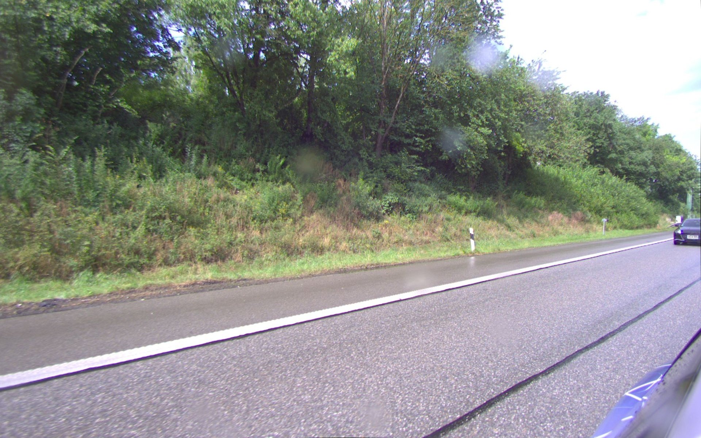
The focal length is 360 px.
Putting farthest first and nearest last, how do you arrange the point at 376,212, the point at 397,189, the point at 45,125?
1. the point at 397,189
2. the point at 376,212
3. the point at 45,125

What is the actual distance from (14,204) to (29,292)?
9.31ft

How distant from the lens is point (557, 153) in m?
29.5

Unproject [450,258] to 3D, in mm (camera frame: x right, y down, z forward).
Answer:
(3791, 1516, 13124)

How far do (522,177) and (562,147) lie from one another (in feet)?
16.1

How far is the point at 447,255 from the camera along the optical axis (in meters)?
13.5

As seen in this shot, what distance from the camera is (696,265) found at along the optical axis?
10.8 meters

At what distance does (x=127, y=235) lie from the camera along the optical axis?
32.3 ft

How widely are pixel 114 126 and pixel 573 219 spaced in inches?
1306

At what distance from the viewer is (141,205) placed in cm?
1027

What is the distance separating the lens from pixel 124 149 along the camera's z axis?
480 inches

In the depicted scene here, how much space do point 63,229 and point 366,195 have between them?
442 inches

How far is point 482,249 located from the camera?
15265mm

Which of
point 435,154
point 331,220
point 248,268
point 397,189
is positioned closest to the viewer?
point 248,268

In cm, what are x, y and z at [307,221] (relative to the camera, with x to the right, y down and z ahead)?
(-151, 26, 1418)

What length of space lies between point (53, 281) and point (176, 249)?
2787mm

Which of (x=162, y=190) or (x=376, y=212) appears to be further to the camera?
(x=376, y=212)

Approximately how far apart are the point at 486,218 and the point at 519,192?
9.23m

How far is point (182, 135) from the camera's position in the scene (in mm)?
14955

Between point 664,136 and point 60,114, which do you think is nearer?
point 60,114

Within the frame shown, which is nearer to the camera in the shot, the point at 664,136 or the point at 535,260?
the point at 535,260

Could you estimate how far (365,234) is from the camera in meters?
15.2

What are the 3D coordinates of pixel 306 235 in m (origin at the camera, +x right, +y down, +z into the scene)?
(-1.41, 0.72, 13.13)
